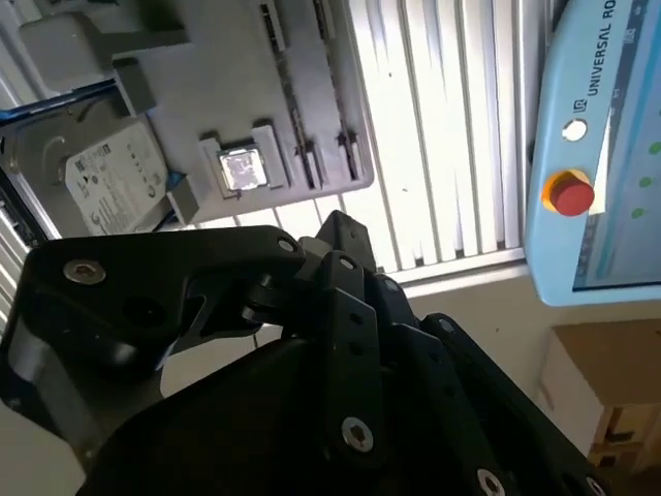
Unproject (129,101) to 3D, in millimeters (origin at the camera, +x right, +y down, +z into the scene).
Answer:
(-144, -105, 292)

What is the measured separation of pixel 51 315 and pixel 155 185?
11.06 inches

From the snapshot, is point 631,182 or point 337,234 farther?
point 631,182

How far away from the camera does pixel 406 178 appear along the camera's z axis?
363 millimetres

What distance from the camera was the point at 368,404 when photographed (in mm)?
70

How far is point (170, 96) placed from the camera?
0.32 meters

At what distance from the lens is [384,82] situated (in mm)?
323

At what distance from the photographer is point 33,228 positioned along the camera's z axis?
0.719 feet

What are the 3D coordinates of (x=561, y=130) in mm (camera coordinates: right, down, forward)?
(175, -88, 306)

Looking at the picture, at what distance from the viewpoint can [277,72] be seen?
312mm

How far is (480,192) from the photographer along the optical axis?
0.37 metres

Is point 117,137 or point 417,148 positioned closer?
point 117,137

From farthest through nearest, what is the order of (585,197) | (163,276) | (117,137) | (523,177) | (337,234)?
(523,177)
(585,197)
(117,137)
(337,234)
(163,276)

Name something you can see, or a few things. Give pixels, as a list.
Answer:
- cardboard box (604, 398)

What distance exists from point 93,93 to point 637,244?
45.1cm

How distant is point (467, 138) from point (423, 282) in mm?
149

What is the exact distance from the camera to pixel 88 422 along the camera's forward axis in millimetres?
63
